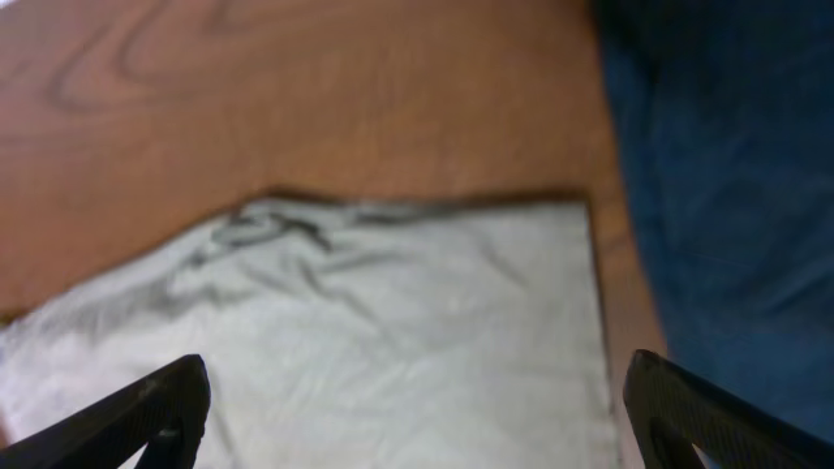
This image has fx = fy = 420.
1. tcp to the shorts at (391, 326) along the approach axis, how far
0.175m
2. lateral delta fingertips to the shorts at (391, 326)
Left by 0.017m
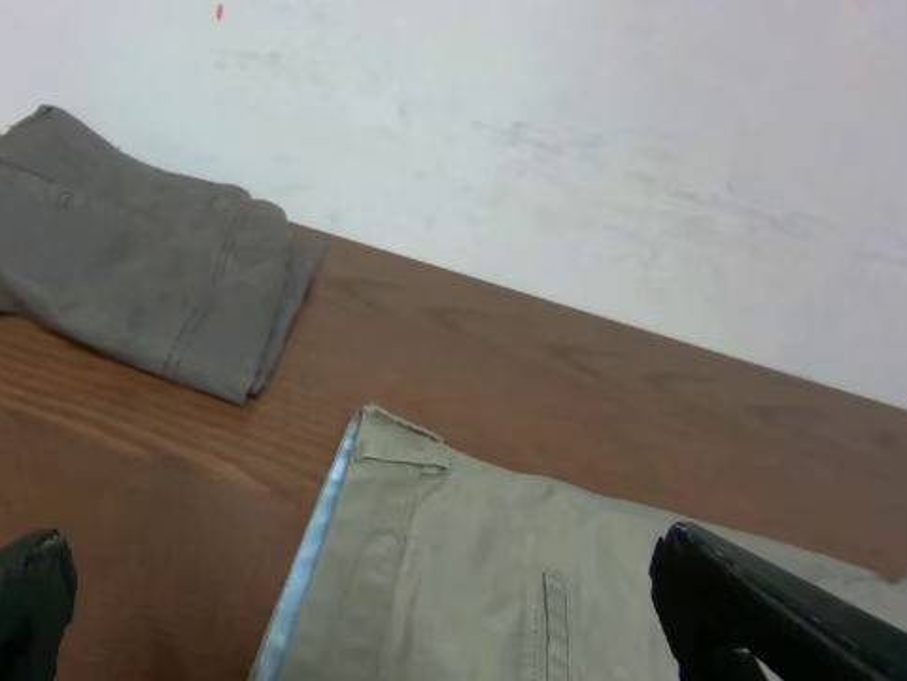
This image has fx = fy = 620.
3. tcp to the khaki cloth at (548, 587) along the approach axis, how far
0.149m
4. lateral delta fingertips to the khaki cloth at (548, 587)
Right by 0.091m
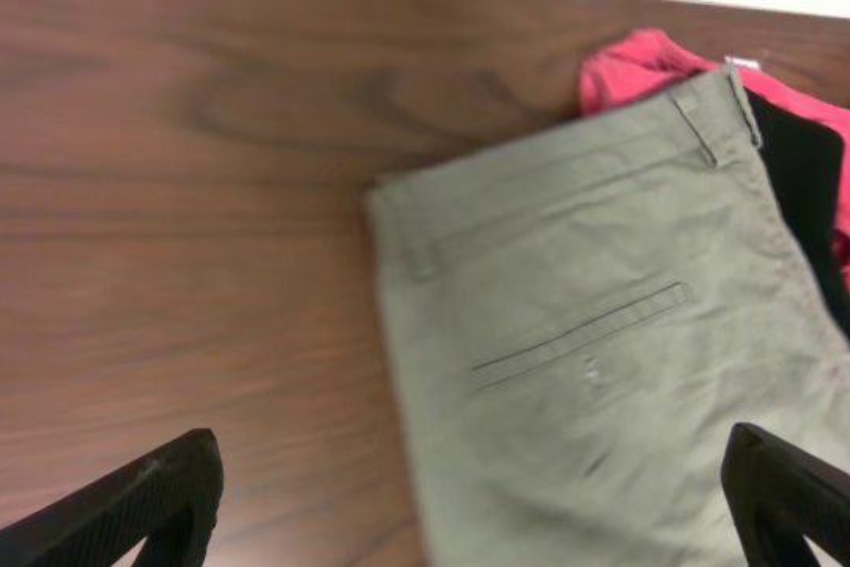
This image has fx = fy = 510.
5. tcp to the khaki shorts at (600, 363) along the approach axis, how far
0.169m
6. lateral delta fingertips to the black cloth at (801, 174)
Right by 0.221m
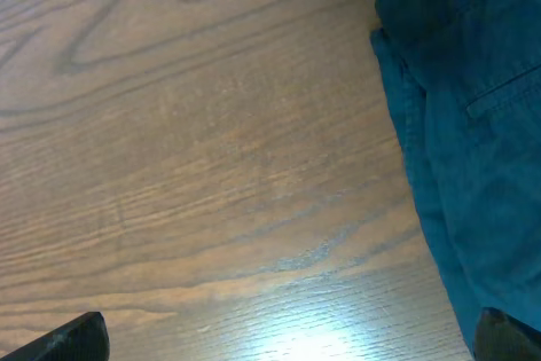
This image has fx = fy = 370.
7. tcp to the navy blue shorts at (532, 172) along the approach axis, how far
0.149m
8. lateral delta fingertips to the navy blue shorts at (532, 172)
Right by 0.153m
